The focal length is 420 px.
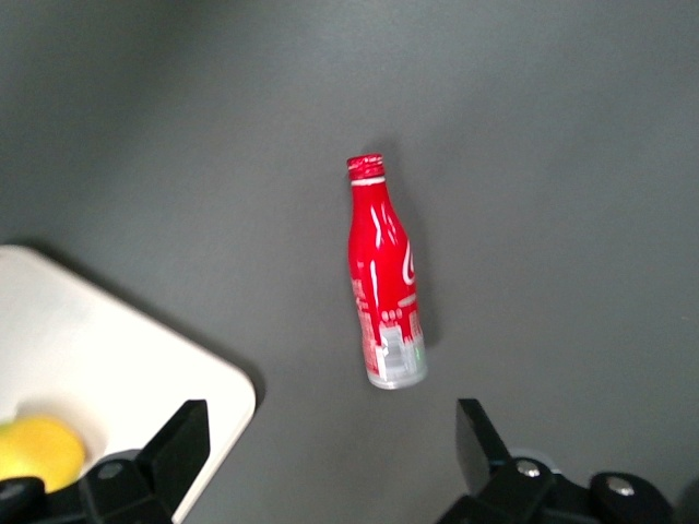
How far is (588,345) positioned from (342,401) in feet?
0.76

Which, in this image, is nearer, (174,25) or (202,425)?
(202,425)

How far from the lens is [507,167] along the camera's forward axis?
34.8 cm

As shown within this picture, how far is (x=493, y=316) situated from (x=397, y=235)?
0.441ft

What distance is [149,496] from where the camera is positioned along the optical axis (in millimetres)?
82

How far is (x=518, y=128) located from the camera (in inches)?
13.46

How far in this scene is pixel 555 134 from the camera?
34.3 cm

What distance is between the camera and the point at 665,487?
407 mm

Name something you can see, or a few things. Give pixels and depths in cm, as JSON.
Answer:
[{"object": "bottle", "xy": [384, 278], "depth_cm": 30.3}, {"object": "tray", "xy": [110, 349], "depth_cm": 37.0}]

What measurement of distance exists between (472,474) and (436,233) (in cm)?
26.0

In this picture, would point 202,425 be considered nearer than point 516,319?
Yes

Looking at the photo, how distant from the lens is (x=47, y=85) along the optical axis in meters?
0.33

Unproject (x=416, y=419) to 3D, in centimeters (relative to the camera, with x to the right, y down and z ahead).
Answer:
(5.8, 14.7, 39.4)

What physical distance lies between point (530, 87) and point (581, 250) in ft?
0.47

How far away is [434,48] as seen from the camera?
1.077 feet

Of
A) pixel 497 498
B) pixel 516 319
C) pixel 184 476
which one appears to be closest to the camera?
pixel 497 498

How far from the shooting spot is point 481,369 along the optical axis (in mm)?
385

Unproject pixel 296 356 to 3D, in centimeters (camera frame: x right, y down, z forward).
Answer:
(-5.2, 8.4, 37.9)
